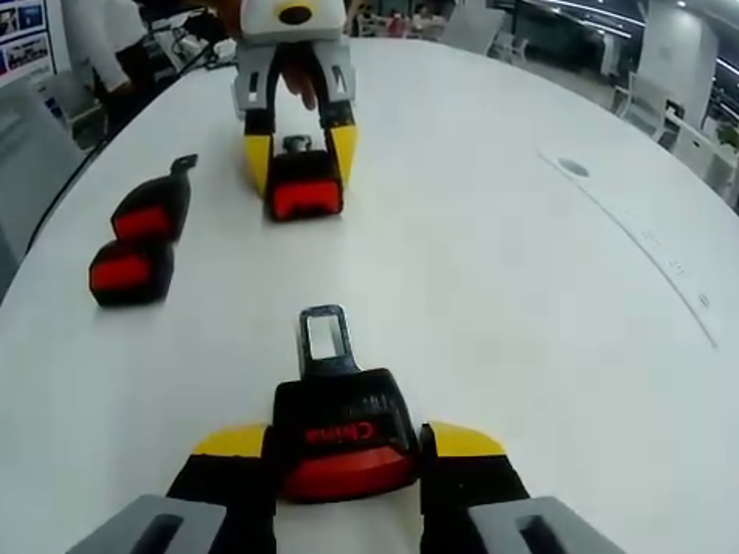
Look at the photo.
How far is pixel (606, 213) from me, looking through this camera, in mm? 274 millimeters
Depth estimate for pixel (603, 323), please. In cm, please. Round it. 17 centimeters
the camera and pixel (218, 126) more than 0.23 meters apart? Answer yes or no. Yes
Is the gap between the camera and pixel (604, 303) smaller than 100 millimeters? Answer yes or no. No
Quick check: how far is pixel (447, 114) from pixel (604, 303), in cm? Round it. 35 centimeters
